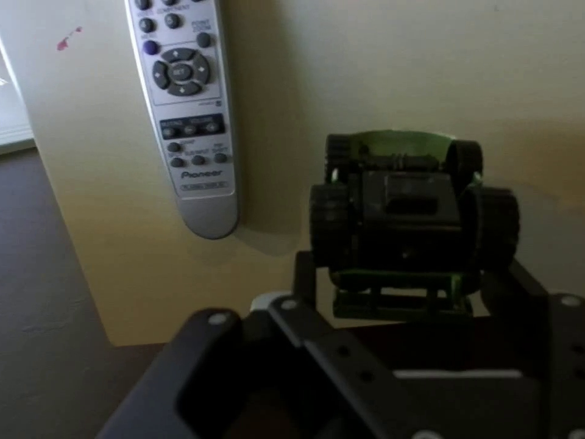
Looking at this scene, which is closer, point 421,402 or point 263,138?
point 421,402

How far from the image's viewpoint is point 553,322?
0.343 feet

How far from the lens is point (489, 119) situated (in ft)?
0.758

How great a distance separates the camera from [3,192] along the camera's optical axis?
0.542 m

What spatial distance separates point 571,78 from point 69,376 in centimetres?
37.5

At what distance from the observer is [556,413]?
7.1 cm

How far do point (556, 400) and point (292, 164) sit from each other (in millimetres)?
201

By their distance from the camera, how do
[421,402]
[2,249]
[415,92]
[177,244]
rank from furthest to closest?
1. [2,249]
2. [177,244]
3. [415,92]
4. [421,402]

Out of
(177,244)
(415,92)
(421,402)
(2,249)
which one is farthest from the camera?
(2,249)

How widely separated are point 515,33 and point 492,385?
19.1 centimetres

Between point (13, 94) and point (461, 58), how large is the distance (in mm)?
846

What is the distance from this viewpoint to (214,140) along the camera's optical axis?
0.236m

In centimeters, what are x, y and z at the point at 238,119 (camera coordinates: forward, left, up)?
(25.1, 3.0, 5.6)

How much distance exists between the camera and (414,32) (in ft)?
0.736

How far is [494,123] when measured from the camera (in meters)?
0.231

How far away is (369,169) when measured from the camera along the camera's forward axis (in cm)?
16.9

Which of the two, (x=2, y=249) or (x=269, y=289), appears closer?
(x=269, y=289)

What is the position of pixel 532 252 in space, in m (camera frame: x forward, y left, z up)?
(0.250, -0.138, -0.019)

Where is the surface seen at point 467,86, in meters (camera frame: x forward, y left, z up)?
(0.228, -0.091, 0.069)

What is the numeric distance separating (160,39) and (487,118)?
0.567 ft

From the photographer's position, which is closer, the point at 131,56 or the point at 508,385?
the point at 508,385

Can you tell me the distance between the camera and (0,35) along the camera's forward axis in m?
0.266

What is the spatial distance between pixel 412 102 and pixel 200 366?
0.187 metres
